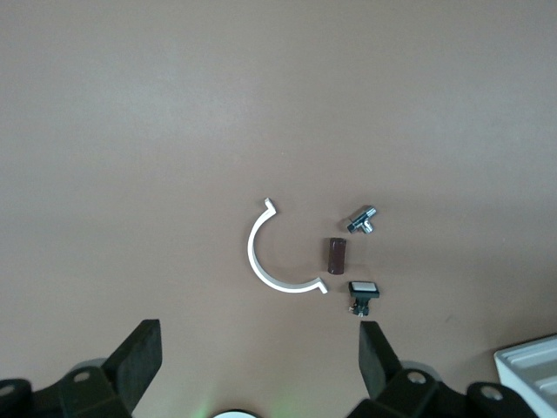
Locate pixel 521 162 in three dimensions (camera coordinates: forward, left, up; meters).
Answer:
(0.579, -0.417, 0.087)

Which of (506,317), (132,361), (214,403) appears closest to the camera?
(132,361)

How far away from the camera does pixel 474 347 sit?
65.1cm

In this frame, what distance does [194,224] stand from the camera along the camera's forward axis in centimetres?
61.4

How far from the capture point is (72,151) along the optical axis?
59.3 cm

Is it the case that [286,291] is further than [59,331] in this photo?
No

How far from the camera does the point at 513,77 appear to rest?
0.55 meters

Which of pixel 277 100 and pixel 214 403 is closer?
pixel 277 100

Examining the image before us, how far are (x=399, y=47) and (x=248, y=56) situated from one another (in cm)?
24.8

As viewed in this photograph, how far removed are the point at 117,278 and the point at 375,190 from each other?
508 mm

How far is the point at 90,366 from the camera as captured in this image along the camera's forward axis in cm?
13.5

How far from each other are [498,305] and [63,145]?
0.85 m

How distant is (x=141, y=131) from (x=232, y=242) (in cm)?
25.1

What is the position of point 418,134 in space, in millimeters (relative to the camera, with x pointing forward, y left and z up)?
(574, -234, 134)

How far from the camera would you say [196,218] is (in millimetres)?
612

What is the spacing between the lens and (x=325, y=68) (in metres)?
0.56

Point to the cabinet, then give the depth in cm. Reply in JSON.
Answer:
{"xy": [532, 366], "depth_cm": 61.3}

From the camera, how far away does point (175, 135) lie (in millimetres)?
583
